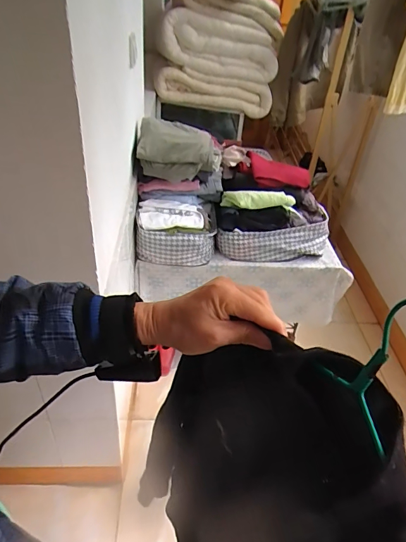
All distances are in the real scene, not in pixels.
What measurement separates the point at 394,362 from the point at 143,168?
1.479 meters

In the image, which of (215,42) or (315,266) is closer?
(315,266)

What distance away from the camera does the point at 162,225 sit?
136.4cm

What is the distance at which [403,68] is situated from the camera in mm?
1197

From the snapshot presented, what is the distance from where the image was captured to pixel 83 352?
399 mm

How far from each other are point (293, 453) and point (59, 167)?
679mm

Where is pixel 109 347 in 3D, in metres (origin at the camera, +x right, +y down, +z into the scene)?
(-0.096, 0.079, 0.400)

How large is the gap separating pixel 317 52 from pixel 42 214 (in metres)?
2.054

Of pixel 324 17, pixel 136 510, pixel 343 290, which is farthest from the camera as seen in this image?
pixel 324 17

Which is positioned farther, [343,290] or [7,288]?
[343,290]

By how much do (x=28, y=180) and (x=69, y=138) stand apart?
0.486 feet

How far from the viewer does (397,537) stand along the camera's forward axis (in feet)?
0.824

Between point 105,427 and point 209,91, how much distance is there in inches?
68.50

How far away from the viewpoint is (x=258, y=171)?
1.458m

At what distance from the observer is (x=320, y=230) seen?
1.523 meters

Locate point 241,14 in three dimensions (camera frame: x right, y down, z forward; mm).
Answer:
(186, -1244, 1881)

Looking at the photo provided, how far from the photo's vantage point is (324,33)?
6.810ft

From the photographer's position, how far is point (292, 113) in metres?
2.523

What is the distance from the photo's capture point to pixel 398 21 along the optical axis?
115.4cm

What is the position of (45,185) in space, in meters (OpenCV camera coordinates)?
(-0.296, -0.161, 0.728)

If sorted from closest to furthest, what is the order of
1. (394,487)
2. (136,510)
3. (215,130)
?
(394,487)
(136,510)
(215,130)

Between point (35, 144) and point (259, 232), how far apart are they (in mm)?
968

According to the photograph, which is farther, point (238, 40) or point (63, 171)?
point (238, 40)
